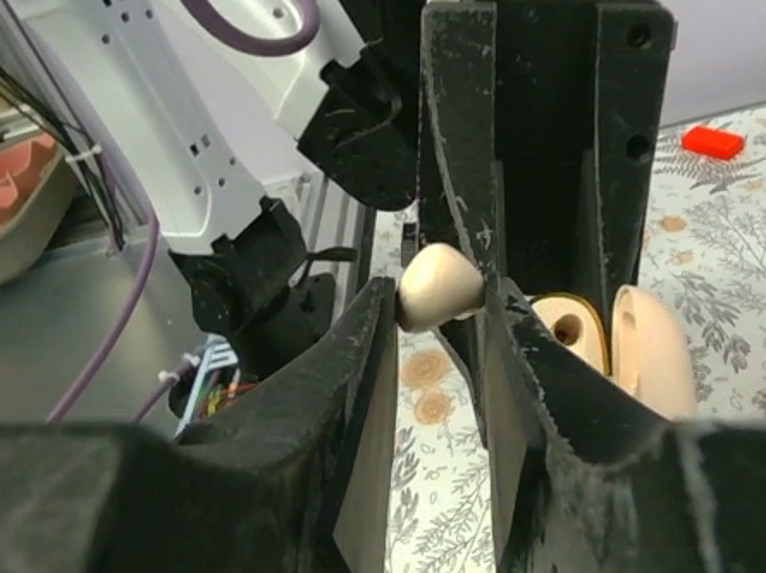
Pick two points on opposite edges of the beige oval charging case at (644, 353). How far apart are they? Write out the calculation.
Actual size ~ 1.6 cm
Edge pixels: (613, 357), (685, 348)
Size in the image = sqrt((685 - 613)**2 + (357 - 348)**2) = 73 px
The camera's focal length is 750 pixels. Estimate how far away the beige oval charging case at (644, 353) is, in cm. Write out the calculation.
Distance from the camera = focal length * actual size / size in the image = 750 * 1.6 / 73 = 16.4 cm
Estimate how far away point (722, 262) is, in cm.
57.3
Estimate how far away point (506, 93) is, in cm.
23.1
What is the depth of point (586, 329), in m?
0.179
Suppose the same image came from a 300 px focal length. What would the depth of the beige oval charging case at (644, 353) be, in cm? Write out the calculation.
Distance from the camera = focal length * actual size / size in the image = 300 * 1.6 / 73 = 6.6 cm
